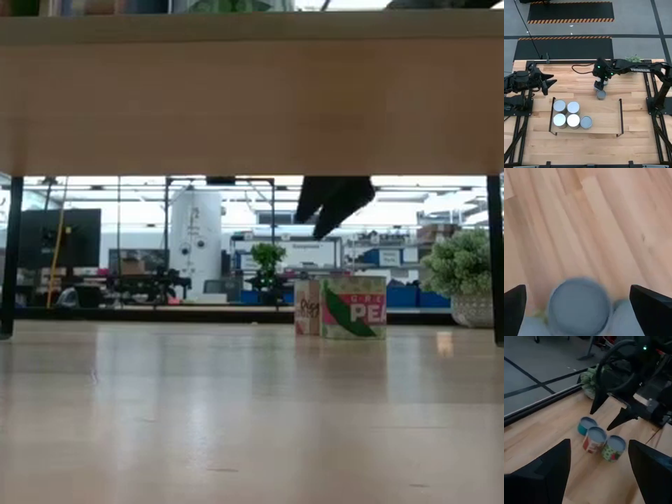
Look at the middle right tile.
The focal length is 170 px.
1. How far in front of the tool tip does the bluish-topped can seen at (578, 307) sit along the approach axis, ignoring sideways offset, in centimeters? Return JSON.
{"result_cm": 5.1}
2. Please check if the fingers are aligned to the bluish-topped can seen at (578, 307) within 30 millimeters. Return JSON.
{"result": false}
